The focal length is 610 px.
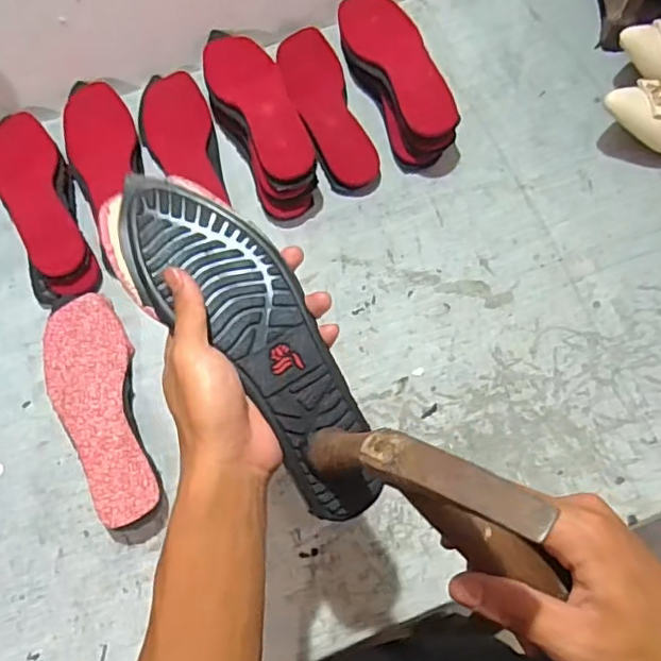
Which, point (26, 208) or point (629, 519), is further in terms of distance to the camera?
point (26, 208)

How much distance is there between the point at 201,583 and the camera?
0.315 meters

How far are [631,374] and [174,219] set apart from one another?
1.531ft

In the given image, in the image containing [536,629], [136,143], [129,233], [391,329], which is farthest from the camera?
[136,143]

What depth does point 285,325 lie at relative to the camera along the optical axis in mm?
372

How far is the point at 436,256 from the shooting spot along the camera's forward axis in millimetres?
670

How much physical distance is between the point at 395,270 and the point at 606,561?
43.6cm

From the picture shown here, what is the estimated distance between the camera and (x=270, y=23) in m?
0.743

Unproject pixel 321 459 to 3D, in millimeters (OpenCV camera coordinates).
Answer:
(-5, 76, 359)

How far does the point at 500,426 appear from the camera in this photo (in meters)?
0.595

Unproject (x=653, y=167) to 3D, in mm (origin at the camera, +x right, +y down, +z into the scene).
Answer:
(360, -182, 683)

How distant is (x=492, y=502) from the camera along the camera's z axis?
0.222 m

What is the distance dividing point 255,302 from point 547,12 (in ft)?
2.123

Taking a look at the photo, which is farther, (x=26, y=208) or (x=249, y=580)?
(x=26, y=208)

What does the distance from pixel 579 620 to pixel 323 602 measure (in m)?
0.319

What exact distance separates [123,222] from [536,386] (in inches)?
16.65

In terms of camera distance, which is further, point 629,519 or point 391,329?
point 391,329

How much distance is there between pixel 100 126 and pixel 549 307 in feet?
1.781

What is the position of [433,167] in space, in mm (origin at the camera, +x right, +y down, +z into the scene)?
(119, -189, 709)

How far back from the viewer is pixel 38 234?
658 mm

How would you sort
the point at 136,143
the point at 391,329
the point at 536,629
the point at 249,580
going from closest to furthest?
1. the point at 536,629
2. the point at 249,580
3. the point at 391,329
4. the point at 136,143

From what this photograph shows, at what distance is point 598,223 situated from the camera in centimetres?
66.9

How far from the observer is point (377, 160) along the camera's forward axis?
27.20 inches
